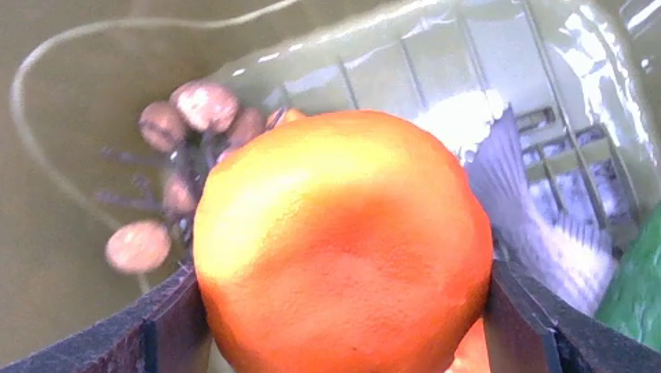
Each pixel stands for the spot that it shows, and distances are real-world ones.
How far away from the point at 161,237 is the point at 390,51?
14.1 cm

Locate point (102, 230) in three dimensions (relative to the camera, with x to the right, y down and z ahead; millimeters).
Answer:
(-96, 19, 260)

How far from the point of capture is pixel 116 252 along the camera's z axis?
0.792ft

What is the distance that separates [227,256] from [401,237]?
3.5 centimetres

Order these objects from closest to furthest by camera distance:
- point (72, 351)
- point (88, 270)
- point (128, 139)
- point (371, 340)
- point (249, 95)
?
point (72, 351), point (371, 340), point (88, 270), point (128, 139), point (249, 95)

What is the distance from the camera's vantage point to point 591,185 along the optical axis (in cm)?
27.5

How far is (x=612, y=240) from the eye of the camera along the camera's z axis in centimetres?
26.0

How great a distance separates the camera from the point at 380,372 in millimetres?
120

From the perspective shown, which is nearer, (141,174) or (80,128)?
(80,128)

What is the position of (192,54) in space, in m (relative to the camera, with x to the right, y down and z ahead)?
(-0.063, -0.061, 0.283)

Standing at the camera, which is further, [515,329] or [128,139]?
[128,139]

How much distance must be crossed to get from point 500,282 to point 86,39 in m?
0.181

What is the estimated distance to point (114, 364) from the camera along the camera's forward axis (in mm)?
88

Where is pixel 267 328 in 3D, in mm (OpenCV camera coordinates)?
(-12, 28, 120)

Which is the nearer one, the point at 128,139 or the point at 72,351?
the point at 72,351

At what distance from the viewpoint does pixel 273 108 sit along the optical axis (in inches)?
12.09

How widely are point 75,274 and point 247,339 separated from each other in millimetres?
143

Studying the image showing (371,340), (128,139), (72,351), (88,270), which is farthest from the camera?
(128,139)

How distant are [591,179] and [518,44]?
0.074m

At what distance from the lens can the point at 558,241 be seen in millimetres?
253

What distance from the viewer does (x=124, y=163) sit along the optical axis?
0.911 ft

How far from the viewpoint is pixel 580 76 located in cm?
28.0

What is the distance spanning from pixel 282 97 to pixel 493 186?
0.115 metres
